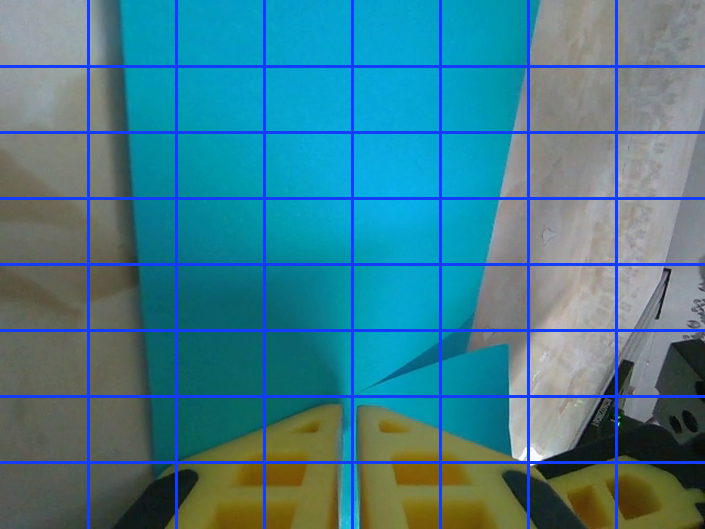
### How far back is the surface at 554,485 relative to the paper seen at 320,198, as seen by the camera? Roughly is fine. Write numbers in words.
five centimetres

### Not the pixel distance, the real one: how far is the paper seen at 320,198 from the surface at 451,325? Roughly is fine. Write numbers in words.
seven centimetres

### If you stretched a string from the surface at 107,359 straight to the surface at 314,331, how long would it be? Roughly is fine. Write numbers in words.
four centimetres

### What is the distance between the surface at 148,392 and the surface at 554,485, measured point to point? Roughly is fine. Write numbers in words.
twelve centimetres

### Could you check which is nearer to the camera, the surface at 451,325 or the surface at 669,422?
the surface at 451,325

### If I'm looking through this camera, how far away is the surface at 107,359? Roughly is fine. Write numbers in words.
six centimetres

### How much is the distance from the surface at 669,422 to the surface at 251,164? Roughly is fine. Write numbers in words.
sixteen centimetres

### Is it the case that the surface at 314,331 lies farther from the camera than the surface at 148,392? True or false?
true

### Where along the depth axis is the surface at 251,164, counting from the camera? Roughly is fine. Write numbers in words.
seven centimetres

